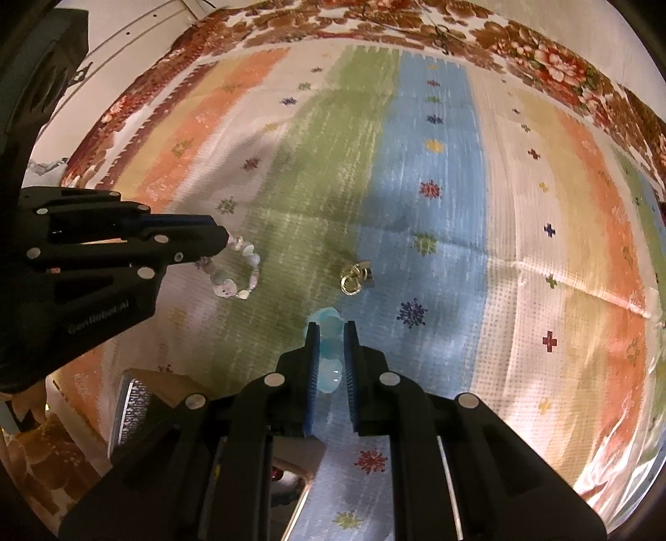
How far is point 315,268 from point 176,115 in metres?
0.395

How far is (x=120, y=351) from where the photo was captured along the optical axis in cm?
18.5

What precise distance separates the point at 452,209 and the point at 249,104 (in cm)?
30.6

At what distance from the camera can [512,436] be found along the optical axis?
0.149 ft

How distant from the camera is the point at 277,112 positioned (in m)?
0.282

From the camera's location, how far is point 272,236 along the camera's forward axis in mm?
219

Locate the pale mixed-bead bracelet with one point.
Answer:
(237, 271)

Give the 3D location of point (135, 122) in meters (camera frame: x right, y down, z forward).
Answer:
(-0.426, -0.316, 0.358)

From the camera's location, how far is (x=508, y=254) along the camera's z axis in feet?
0.624

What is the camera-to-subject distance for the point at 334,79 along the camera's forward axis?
304 millimetres

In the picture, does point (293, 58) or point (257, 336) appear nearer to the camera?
point (257, 336)

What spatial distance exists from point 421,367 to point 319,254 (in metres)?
0.120

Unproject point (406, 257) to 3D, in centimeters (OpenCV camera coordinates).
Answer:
(5.9, -0.9, 19.9)

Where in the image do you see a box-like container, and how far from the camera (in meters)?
[141, 399], 0.133 meters

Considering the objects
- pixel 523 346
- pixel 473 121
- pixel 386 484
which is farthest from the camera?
pixel 473 121

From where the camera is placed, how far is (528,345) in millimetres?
162

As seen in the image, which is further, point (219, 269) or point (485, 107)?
point (485, 107)

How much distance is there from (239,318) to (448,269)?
17.4 centimetres

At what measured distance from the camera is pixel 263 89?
312 millimetres
